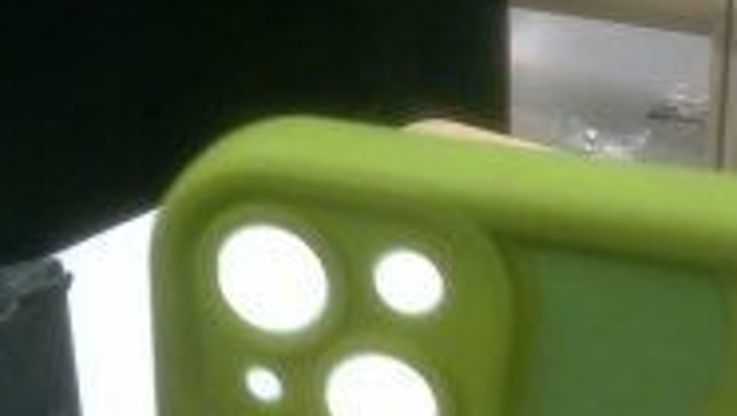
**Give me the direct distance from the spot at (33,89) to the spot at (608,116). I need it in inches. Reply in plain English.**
From the spot at (33,89) to the spot at (608,116) it is 57.6 inches.

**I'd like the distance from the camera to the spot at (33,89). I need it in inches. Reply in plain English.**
From where the picture was taken, the spot at (33,89) is about 45.8 inches away.

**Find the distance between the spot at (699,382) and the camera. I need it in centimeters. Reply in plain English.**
Along the camera's viewing axis, the spot at (699,382) is 8.3 centimeters out.

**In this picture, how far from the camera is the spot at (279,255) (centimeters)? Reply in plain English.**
The spot at (279,255) lies at roughly 9.0 centimeters from the camera.

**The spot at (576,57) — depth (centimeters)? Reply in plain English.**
Along the camera's viewing axis, the spot at (576,57) is 262.0 centimeters out.

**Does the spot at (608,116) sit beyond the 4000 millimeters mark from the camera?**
No.

